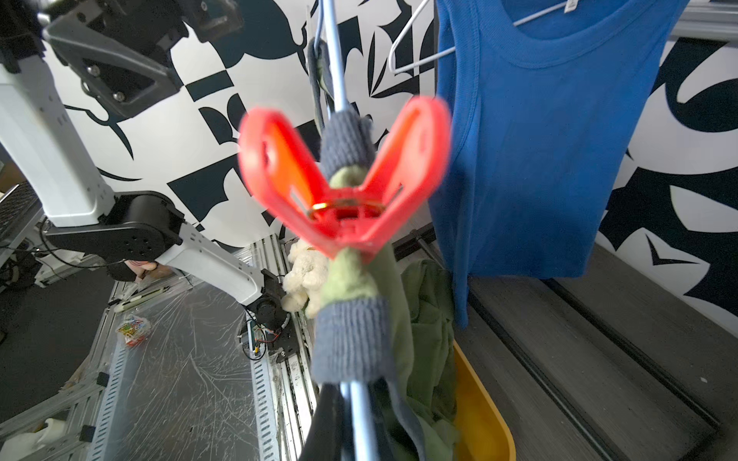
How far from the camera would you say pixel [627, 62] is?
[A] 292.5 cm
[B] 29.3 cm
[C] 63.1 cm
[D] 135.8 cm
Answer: B
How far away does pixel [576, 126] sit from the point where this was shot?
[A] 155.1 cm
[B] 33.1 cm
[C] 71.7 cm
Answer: B
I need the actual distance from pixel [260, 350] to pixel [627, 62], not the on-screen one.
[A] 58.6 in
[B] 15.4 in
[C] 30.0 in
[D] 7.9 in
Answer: C
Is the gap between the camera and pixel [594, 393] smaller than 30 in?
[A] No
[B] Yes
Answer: B
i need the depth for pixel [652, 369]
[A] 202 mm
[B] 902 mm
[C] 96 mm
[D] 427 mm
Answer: D
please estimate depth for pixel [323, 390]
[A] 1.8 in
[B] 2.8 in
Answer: B
